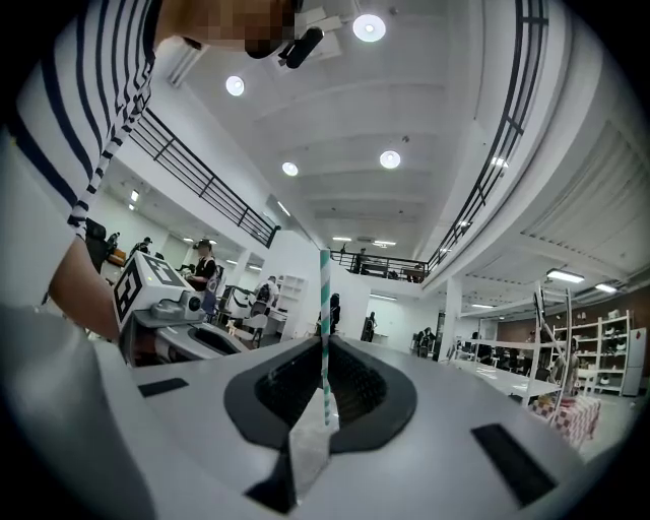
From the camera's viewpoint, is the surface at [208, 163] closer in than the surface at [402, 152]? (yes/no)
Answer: yes
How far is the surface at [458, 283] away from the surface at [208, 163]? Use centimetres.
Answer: 686 centimeters
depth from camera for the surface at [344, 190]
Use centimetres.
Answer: 613 centimeters
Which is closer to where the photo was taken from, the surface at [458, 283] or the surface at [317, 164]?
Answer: the surface at [458, 283]
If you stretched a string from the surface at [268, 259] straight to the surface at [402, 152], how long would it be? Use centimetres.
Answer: 582 centimeters
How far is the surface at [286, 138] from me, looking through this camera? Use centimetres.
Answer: 435 centimeters
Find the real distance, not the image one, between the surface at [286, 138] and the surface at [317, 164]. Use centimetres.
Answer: 143 centimeters
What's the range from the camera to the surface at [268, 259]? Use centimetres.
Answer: 539 centimeters
